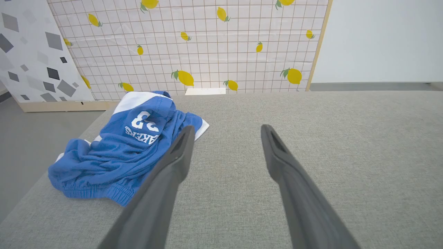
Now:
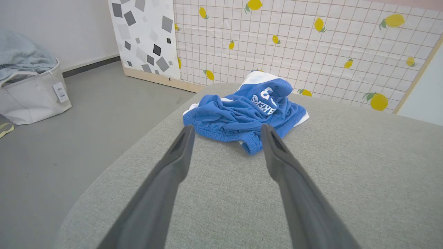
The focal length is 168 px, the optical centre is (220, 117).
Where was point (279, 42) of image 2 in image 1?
[189, 38]
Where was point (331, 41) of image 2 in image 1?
[238, 28]
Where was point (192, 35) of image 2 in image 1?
[90, 47]
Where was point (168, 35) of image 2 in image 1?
[61, 53]
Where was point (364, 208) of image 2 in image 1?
[265, 233]
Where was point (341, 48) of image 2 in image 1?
[249, 34]
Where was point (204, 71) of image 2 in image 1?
[119, 84]
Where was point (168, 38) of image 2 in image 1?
[62, 57]
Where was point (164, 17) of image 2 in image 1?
[47, 33]
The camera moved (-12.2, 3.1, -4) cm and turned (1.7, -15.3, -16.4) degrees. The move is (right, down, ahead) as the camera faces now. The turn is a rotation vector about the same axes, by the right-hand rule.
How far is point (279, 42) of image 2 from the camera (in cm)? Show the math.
In image 1: (189, 38)
Lens distortion: small
Without the rotation = (189, 38) rotated by (-1.7, 15.3, 16.4) degrees = (256, 45)
Shift in x = 256 - 279 = -23 px
Pixels from centre = 256 - 220 = 36 px
Depth = (focal length * move right - pixels from centre * move ahead) / shift = (168 * (-12.2) - 36 * (-4)) / (-23) = (-2049.6 - (-144)) / (-23) = -1905.6 / (-23) = 82.9 cm
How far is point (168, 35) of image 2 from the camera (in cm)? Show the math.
In image 1: (61, 53)
Lens distortion: too large to triangulate
Estimated depth ~ 104.6 cm
